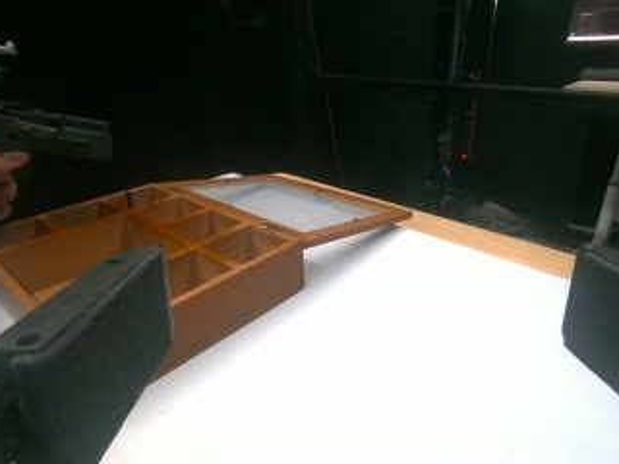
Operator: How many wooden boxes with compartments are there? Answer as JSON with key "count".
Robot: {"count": 1}
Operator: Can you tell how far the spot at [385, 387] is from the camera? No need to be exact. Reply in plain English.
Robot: Roughly 279 millimeters.
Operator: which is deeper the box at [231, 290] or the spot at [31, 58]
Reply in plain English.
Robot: The more distant is the spot at [31, 58].
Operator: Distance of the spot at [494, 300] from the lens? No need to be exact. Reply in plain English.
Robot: Close to 365 millimeters.
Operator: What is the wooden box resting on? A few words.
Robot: A white tabletop
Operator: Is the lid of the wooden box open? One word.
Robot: Yes
